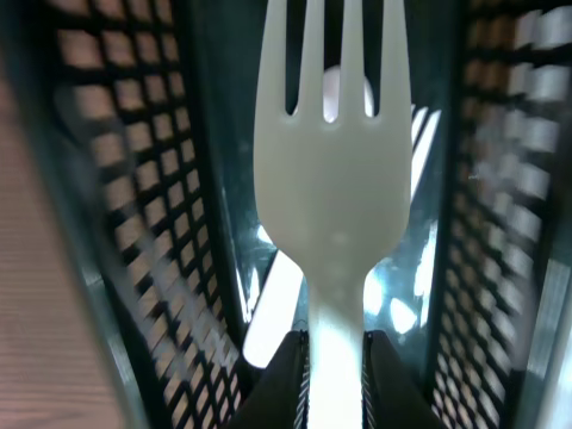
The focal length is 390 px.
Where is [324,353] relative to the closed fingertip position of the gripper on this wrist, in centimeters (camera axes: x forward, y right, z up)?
(0.2, 0.0, -0.1)

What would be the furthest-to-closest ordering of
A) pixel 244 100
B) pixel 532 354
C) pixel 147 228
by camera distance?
pixel 244 100 > pixel 147 228 > pixel 532 354

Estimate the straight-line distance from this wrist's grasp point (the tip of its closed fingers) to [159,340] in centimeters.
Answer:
6.6

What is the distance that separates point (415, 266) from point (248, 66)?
0.383 feet

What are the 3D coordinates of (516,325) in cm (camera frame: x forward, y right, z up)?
(10.9, 6.9, -3.4)

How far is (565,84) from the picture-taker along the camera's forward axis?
81 millimetres

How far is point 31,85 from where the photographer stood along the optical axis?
3.52 inches

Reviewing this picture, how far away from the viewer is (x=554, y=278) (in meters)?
0.09

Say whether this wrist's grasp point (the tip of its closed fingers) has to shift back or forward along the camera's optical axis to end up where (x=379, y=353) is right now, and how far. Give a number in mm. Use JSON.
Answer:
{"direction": "back", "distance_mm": 17}

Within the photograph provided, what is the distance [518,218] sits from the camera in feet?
0.34

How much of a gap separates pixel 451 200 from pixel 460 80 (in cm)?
4.9

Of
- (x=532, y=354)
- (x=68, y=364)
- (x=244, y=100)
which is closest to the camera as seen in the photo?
(x=532, y=354)

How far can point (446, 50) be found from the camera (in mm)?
141

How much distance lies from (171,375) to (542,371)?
0.12 m

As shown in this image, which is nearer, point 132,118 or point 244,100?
point 132,118

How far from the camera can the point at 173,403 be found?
0.474ft

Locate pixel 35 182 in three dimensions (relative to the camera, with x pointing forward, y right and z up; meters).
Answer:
(0.197, -0.119, 0.015)

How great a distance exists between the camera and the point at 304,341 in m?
0.10

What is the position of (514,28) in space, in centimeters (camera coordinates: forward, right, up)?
(9.9, 6.2, 5.1)

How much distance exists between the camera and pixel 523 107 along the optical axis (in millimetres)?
98

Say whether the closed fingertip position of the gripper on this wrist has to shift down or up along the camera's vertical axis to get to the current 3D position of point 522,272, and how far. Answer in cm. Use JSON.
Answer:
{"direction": "up", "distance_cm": 1.7}

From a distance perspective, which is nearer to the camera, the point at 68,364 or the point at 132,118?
the point at 132,118

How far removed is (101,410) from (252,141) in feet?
0.68

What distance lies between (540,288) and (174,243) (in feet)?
0.39

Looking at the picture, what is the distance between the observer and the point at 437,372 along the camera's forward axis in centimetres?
19.0

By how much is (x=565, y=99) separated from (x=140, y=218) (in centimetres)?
11.9

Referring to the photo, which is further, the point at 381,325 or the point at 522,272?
the point at 381,325
